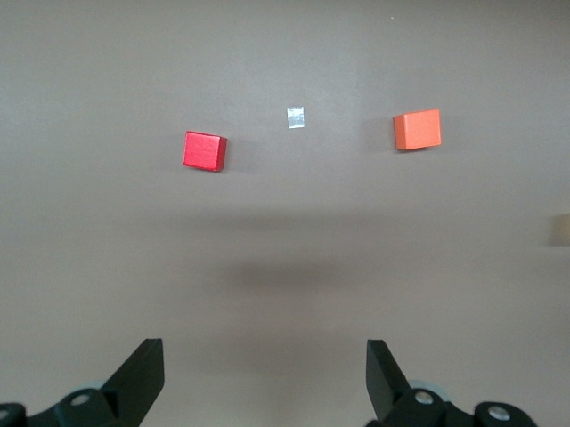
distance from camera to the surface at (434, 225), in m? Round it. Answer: 0.55
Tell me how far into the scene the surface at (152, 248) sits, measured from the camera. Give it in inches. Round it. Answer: 22
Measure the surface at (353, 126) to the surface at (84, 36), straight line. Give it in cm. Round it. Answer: 41
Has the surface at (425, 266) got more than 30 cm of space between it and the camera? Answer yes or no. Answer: Yes.
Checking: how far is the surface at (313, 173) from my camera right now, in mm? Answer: 534
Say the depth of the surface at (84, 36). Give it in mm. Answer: 496
